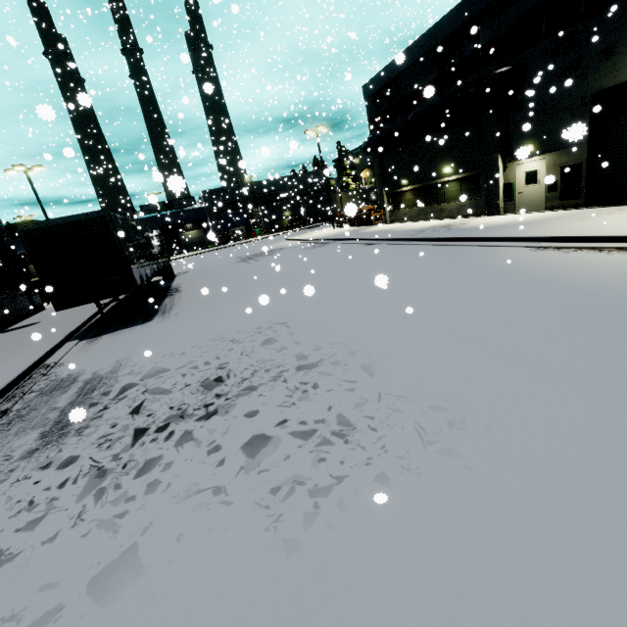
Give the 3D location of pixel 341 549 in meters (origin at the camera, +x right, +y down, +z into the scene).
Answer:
(0.22, 1.87, 2.48)

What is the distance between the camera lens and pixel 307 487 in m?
3.11

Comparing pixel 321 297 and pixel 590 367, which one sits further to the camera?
pixel 321 297

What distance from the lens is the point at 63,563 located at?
2879mm

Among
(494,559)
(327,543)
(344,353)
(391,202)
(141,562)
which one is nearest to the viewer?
(494,559)

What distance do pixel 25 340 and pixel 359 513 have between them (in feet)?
47.2

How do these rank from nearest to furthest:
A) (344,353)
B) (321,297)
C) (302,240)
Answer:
(344,353), (321,297), (302,240)

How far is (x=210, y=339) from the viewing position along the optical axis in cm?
815

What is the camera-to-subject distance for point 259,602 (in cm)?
226

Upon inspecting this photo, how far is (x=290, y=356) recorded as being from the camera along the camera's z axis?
613cm

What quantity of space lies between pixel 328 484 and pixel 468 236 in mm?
12523

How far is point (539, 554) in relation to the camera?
217 centimetres

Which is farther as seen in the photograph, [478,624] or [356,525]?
[356,525]

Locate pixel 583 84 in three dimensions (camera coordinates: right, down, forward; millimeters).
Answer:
(11259, -9543, 13078)

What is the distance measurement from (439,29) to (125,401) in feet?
78.8

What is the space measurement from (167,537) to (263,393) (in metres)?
2.30

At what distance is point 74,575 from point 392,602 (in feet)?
8.92

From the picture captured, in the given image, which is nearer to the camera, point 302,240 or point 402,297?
point 402,297

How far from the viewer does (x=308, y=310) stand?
347 inches

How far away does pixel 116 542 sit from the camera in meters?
2.98

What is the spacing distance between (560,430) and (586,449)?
26 centimetres

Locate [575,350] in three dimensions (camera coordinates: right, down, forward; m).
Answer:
(3.64, 0.51, 4.36)

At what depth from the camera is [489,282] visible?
7812 mm
